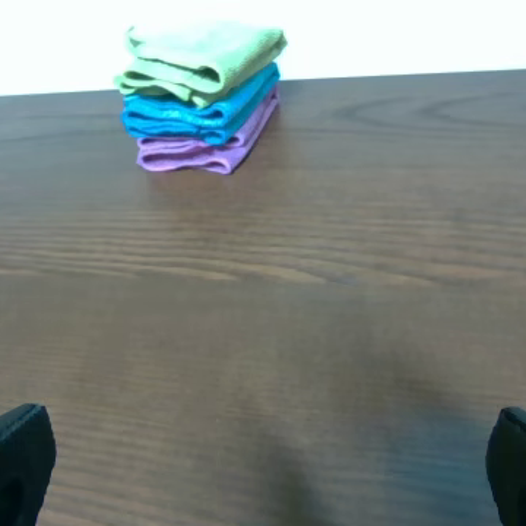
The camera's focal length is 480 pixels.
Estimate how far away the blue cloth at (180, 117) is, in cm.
45.9
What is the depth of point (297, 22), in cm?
56.1
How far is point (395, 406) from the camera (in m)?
0.253
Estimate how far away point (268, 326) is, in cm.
30.3
